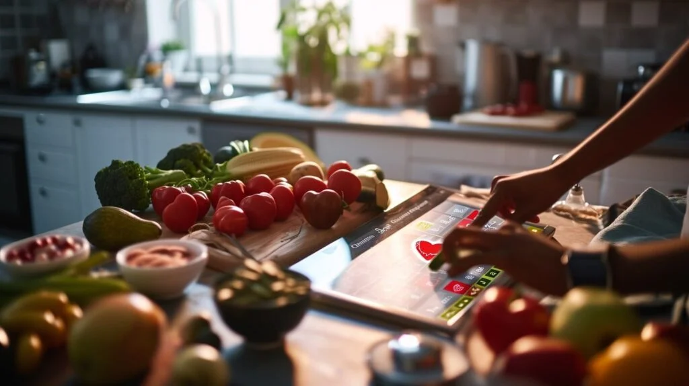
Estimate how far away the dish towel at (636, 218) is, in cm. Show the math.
Opposite edges: (594, 236), (683, 228)
Actual size ≈ 17.9 cm
Apparent size = sqrt((683 - 594)^2 + (236 - 228)^2) = 89 px
Focal length ≈ 680 px
Distance from the camera = focal length * actual size / apparent size = 680 * 17.9 / 89 = 136.8 cm
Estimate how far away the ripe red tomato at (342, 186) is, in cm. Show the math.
Opposite edges: (332, 173), (359, 195)
Actual size ≈ 8.2 cm
Apparent size = sqrt((359 - 332)^2 + (195 - 173)^2) = 35 px
Distance from the camera = focal length * actual size / apparent size = 680 * 8.2 / 35 = 159.3 cm
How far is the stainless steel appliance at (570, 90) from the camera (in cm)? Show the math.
Opposite edges: (549, 90), (598, 90)
Actual size ≈ 21.0 cm
Apparent size = 598 - 549 = 49 px
Distance from the camera = focal length * actual size / apparent size = 680 * 21.0 / 49 = 291.4 cm
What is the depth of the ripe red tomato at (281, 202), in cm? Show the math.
Opposite edges: (278, 184), (286, 218)
Actual size ≈ 7.9 cm
Apparent size = sqrt((286 - 278)^2 + (218 - 184)^2) = 35 px
Distance from the camera = focal length * actual size / apparent size = 680 * 7.9 / 35 = 153.5 cm
